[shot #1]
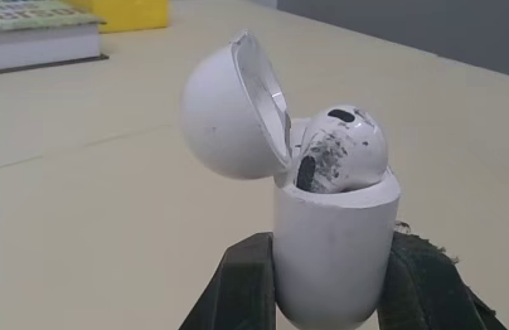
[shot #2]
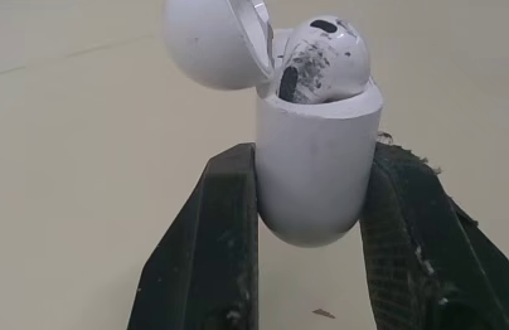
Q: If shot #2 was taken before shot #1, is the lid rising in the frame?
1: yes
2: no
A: 2
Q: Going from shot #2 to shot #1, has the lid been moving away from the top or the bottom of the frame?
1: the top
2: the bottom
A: 1
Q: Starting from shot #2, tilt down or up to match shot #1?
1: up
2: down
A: 1
